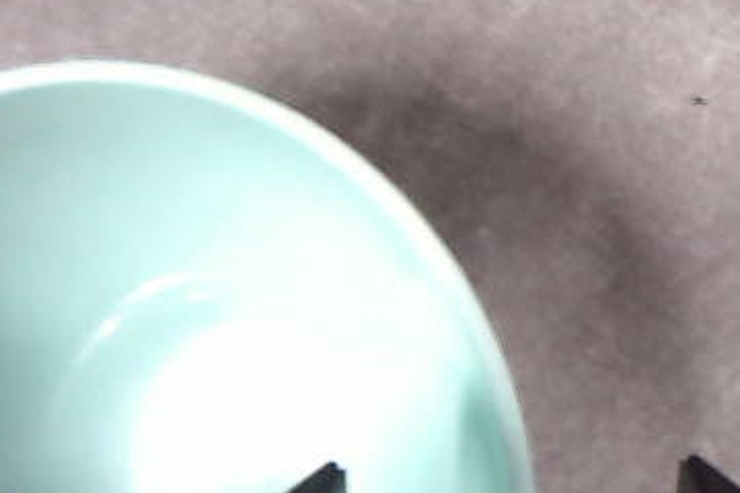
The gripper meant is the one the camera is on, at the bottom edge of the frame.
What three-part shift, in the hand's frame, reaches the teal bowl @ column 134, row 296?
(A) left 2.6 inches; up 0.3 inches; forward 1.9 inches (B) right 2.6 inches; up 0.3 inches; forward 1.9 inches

A

